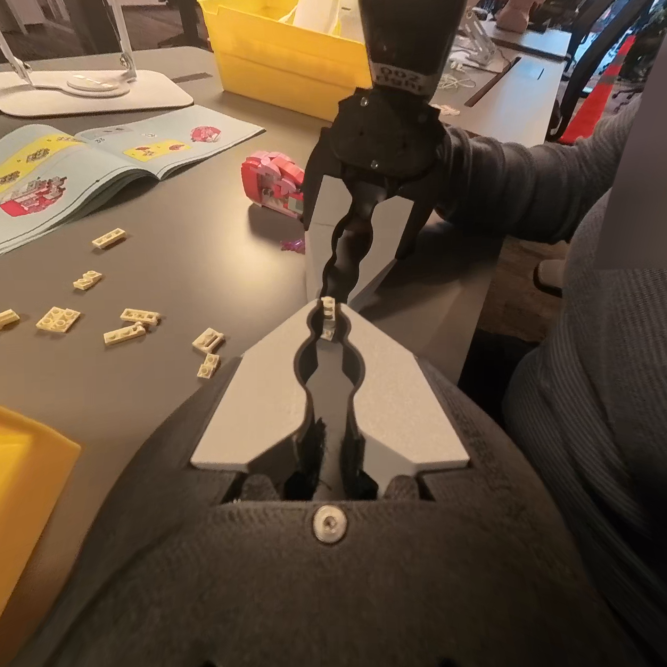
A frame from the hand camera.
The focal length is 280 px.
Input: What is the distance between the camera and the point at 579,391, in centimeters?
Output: The camera is 22.0 centimeters from the point at 579,391.
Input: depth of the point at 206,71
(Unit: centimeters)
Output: Maybe 53.5 centimeters.
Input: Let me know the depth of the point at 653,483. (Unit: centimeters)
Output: About 16.1 centimeters.
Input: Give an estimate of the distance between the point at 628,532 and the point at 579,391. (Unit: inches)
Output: Roughly 3.6 inches.
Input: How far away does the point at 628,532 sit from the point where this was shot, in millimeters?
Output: 175 millimeters or so.
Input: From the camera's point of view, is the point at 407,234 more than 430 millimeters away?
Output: nope
